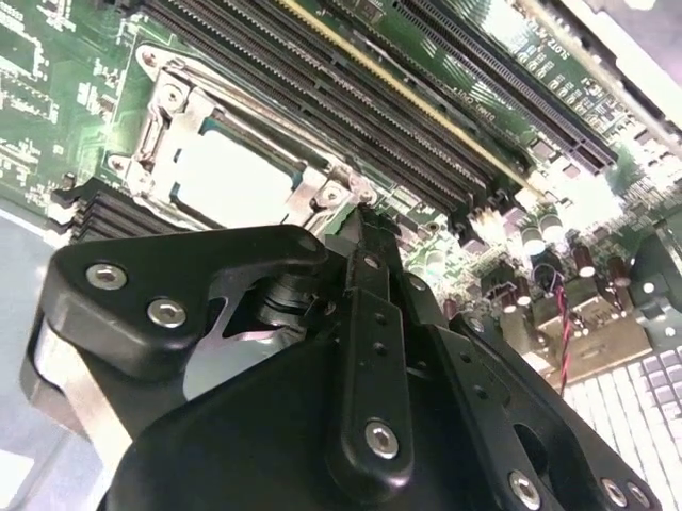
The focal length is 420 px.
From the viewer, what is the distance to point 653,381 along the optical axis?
155 mm

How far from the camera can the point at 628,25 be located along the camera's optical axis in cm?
6.1

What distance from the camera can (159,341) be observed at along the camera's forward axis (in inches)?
2.60

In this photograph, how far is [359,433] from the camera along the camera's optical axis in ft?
0.206

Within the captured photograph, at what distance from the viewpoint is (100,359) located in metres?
0.068

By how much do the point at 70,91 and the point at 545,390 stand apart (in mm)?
191

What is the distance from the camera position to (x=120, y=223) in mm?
204

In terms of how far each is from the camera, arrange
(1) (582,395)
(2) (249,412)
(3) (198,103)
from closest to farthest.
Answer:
1. (2) (249,412)
2. (3) (198,103)
3. (1) (582,395)

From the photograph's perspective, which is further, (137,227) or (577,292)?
(137,227)

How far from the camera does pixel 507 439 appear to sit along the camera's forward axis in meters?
0.072

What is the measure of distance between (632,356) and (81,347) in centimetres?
18.7

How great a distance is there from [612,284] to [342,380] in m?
0.156

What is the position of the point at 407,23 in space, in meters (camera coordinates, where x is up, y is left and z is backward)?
(0.070, -0.021, -0.127)

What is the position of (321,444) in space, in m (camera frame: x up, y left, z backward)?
(-0.030, 0.003, -0.066)

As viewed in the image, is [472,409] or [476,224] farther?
[476,224]

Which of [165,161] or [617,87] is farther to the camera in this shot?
[165,161]

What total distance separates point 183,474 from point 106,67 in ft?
0.503

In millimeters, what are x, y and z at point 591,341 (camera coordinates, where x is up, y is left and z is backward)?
(-38, -110, -183)

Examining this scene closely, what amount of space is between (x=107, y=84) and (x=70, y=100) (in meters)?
0.020

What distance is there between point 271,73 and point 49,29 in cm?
8.0

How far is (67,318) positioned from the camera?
6.7 cm

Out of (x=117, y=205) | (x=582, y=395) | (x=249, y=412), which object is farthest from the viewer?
(x=117, y=205)

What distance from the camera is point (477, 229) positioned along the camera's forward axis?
0.158 metres
